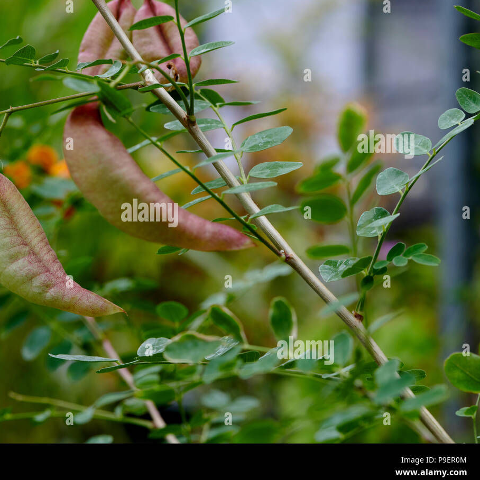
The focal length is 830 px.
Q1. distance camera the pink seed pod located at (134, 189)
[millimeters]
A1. roughly 241 millimeters

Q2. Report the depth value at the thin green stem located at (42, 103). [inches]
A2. roughly 9.4 inches

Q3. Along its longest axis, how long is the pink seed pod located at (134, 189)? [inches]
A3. roughly 2.4 inches

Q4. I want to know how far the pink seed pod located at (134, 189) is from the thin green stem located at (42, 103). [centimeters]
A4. roughly 3.6 centimeters

